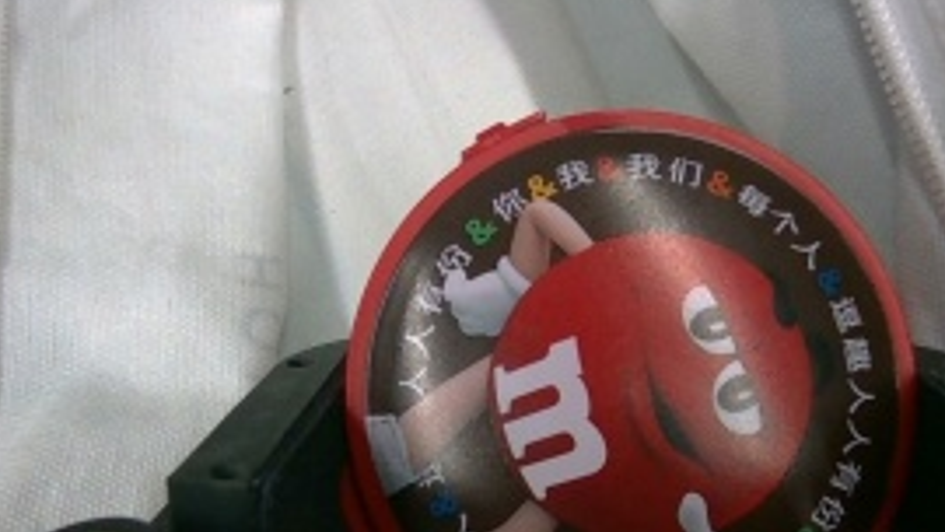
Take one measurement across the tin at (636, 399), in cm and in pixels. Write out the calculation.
Real size ~ 5.6 cm
Edges: (348, 399), (911, 399)
Size in the image = 911 - 348 = 563 px
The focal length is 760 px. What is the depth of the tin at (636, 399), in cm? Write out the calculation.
Distance = focal length * real size / size in the image = 760 * 5.6 / 563 = 7.6 cm
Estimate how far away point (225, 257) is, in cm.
14.3
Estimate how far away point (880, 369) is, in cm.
7.5
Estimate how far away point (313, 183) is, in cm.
16.3
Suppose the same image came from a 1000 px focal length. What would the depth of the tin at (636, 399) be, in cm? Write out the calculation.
Distance = focal length * real size / size in the image = 1000 * 5.6 / 563 = 9.9 cm
